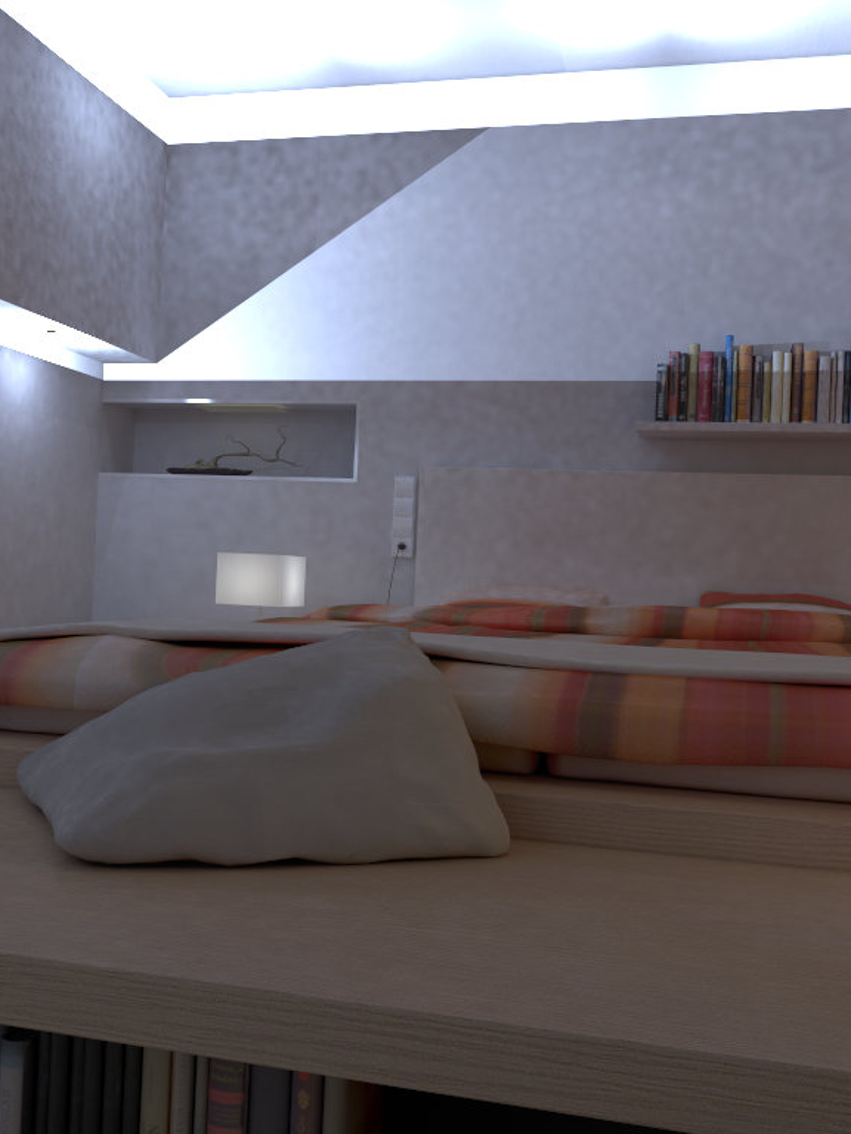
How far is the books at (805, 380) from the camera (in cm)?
420.0
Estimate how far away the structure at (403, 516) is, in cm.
467.5
